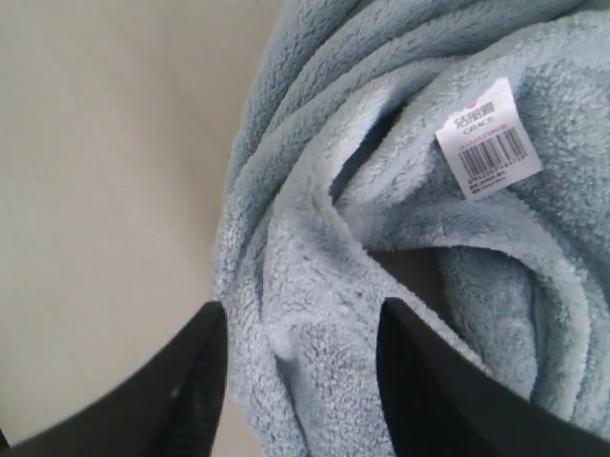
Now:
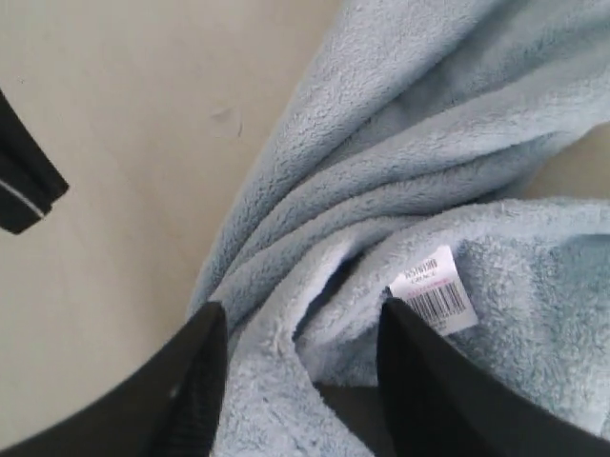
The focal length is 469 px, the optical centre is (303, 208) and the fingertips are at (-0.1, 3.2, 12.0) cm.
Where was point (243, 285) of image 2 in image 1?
[275, 151]
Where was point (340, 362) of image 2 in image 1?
[387, 227]
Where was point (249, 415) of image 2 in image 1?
[291, 277]
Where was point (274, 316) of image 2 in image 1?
[307, 170]
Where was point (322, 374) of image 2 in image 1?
[369, 240]
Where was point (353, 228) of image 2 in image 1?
[393, 74]
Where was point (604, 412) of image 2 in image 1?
out of view
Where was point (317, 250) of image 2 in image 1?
[353, 101]
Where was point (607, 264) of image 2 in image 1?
out of view
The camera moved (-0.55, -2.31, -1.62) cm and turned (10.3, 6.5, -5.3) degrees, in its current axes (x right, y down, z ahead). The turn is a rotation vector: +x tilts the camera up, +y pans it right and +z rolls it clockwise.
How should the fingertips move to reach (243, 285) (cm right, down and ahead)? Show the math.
Same point in image 1: (275, 151)
Lens distortion: small
Without the rotation = (275, 151) rotated by (-10.3, -6.5, 5.3) degrees = (223, 231)
Parallax in y = 231 - 285 = -54 px
Pixels from centre = 231 - 208 = 23 px
Depth = (focal length * move down - pixels from centre * move ahead) / parallax = (469 * (-2.31) - 23 * (-1.62)) / (-54) = (-1083.39 - (-37.26)) / (-54) = -1046.13 / (-54) = 19.4 cm
Right of the camera = (x - centre x) * depth / focal length = (243 - 303) * 19.4 / 469 = -2.5 cm
Down from the camera = (y - centre y) * depth / focal length = (285 - 208) * 19.4 / 469 = 3.2 cm
From the fingertips = (right, down, depth) - fingertips = (-2.5, 3.2, 19.4) - (-0.1, 3.2, 12.0) = (-2.4, 0.0, 7.4) cm
Would the fingertips close on that exact spot? no
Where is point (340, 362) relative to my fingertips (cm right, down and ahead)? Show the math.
Same point in image 1: (387, 227)
Lens distortion: small
Without the rotation = (387, 227) rotated by (-10.3, -6.5, 5.3) degrees = (328, 318)
Parallax in y = 318 - 362 = -44 px
Pixels from centre = 318 - 208 = 110 px
Depth = (focal length * move down - pixels from centre * move ahead) / parallax = (469 * (-2.31) - 110 * (-1.62)) / (-44) = (-1083.39 - (-178.2)) / (-44) = -905.19 / (-44) = 20.6 cm
Right of the camera = (x - centre x) * depth / focal length = (340 - 303) * 20.6 / 469 = 1.6 cm
Down from the camera = (y - centre y) * depth / focal length = (362 - 208) * 20.6 / 469 = 6.8 cm
From the fingertips = (right, down, depth) - fingertips = (1.6, 6.8, 20.6) - (-0.1, 3.2, 12.0) = (1.7, 3.6, 8.6) cm
Would the fingertips close on that exact spot? no
